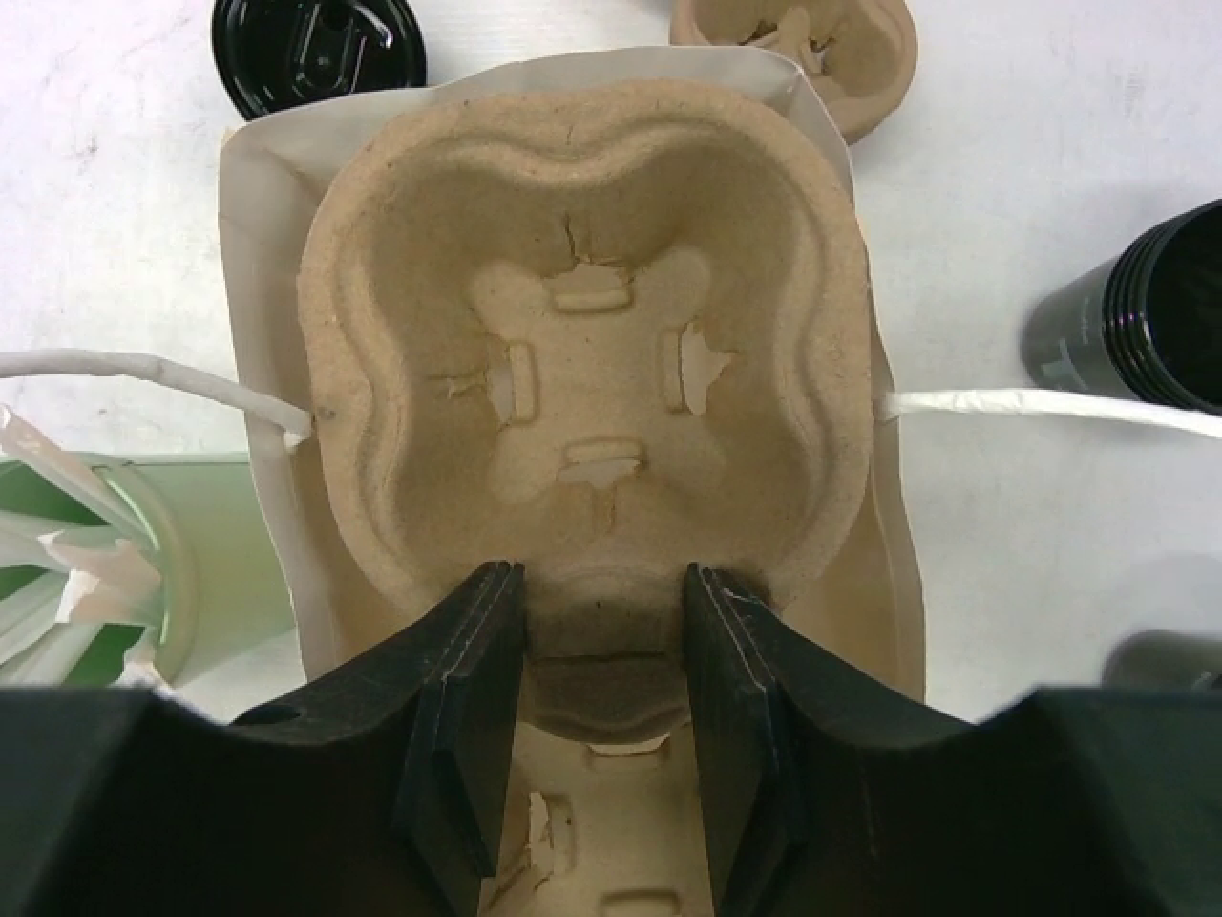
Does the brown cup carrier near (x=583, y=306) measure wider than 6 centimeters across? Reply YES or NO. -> YES.
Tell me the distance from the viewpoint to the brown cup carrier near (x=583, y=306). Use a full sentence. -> The brown cup carrier near (x=583, y=306) sits 16.2 centimeters from the camera.
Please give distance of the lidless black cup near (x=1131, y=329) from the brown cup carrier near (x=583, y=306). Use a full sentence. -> The lidless black cup near (x=1131, y=329) and the brown cup carrier near (x=583, y=306) are 26.5 centimeters apart.
